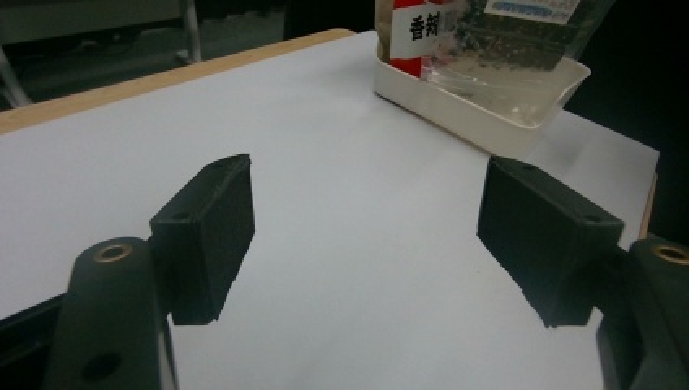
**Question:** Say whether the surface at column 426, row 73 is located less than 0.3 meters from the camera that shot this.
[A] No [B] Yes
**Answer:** A

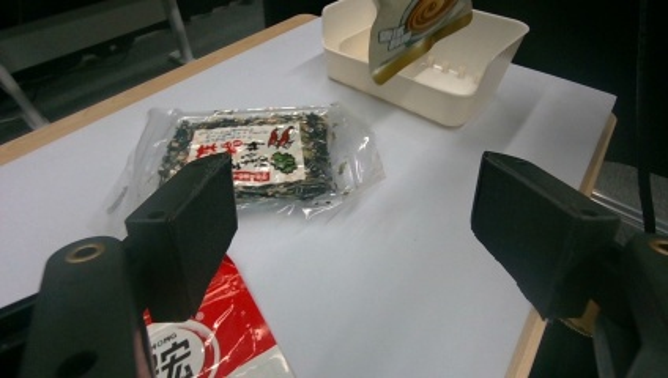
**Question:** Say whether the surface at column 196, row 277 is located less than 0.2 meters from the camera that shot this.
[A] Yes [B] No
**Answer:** A

